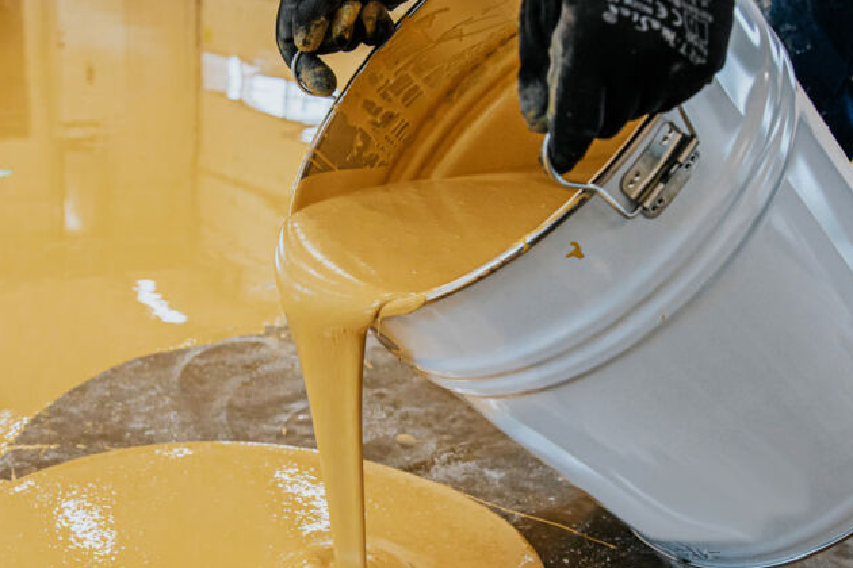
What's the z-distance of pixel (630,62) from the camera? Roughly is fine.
The depth is 103 cm.
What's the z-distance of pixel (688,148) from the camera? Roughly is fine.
The depth is 111 cm.
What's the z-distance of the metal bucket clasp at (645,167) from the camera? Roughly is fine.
The depth is 110 cm.
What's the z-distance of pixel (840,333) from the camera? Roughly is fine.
The depth is 124 cm.
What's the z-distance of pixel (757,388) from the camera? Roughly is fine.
The depth is 122 cm.
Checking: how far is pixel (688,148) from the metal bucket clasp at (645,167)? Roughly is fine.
About 4 cm, straight-line.
